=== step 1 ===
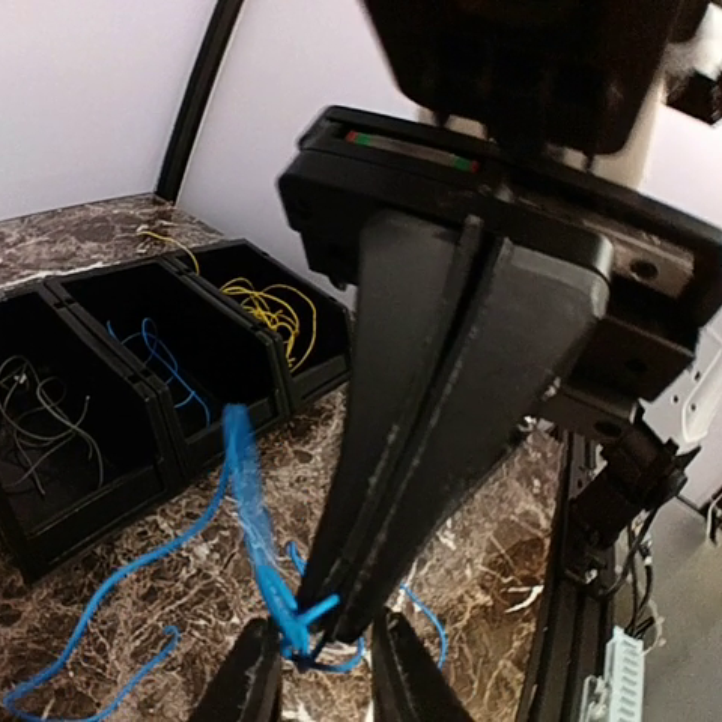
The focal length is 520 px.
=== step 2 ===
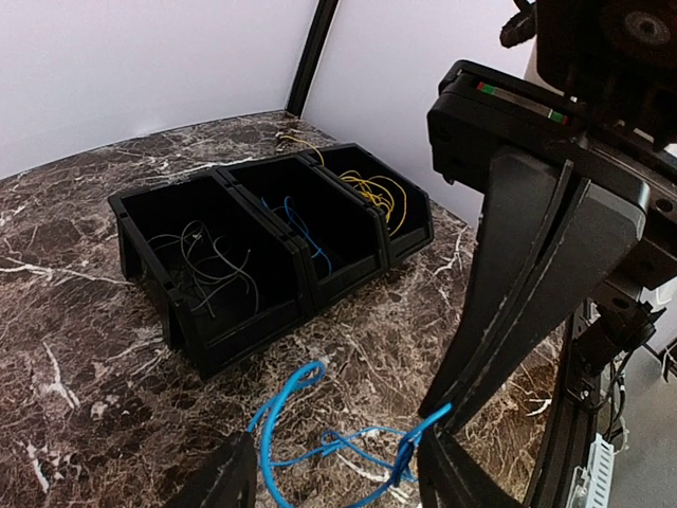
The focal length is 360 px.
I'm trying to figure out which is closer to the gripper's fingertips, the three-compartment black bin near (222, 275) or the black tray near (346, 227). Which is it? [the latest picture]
three-compartment black bin

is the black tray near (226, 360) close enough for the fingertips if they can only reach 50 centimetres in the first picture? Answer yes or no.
Yes

